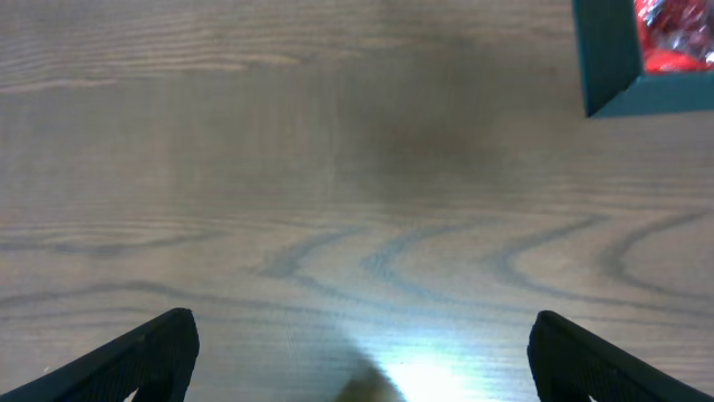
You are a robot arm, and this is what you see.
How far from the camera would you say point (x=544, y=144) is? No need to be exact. 34 cm.
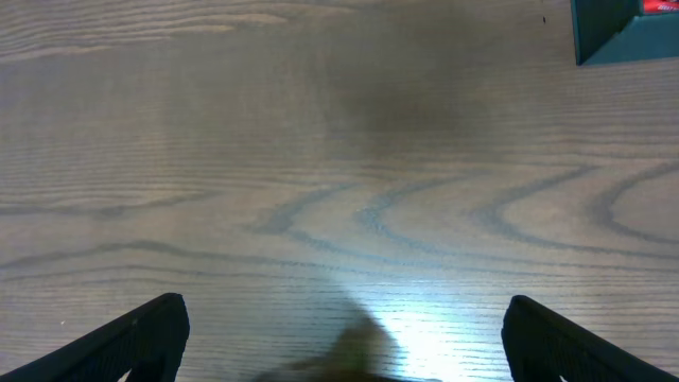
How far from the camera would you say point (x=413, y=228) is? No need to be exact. 33 cm.
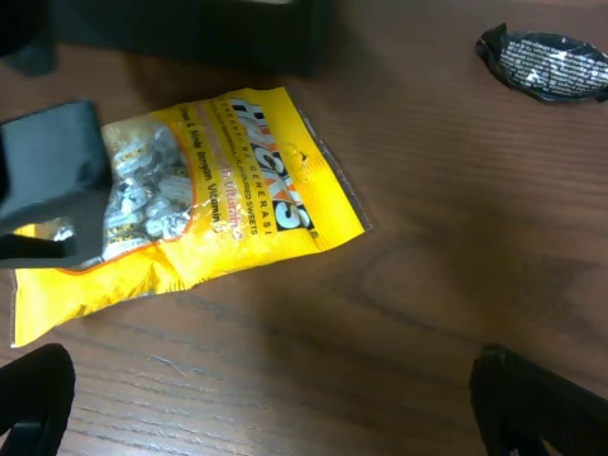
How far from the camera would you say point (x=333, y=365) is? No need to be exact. 19 cm.
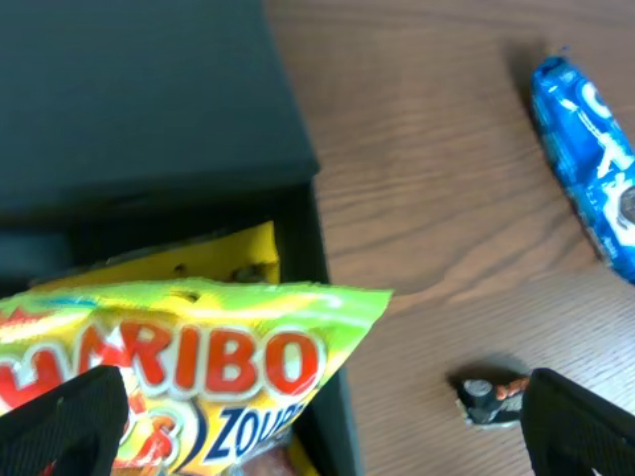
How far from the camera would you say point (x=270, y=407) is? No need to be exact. 15 cm.
